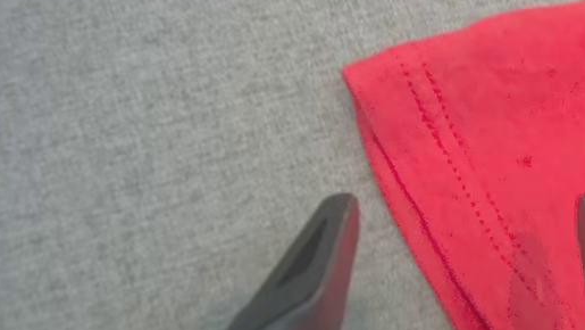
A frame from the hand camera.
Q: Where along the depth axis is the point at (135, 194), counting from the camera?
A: The point at (135, 194) has a depth from the camera of 135 millimetres.
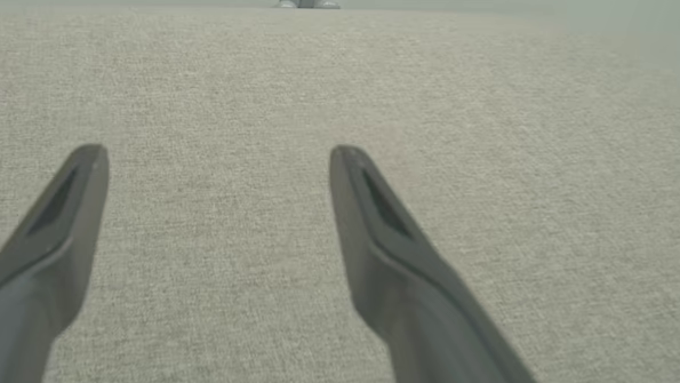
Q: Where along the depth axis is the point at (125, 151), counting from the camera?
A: The point at (125, 151) has a depth from the camera of 246 millimetres.
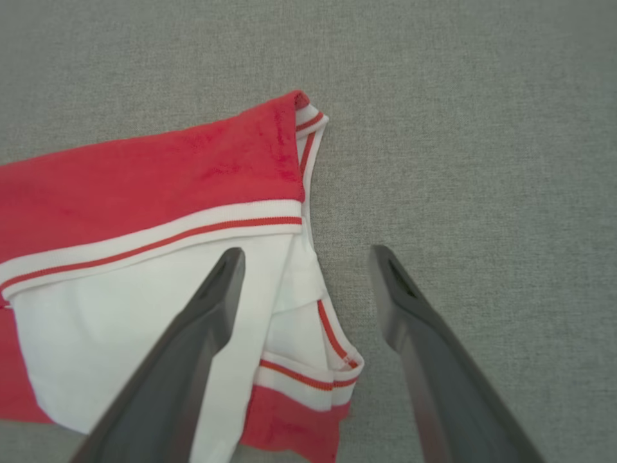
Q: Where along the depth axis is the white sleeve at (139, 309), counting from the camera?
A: The white sleeve at (139, 309) has a depth from the camera of 152 millimetres.
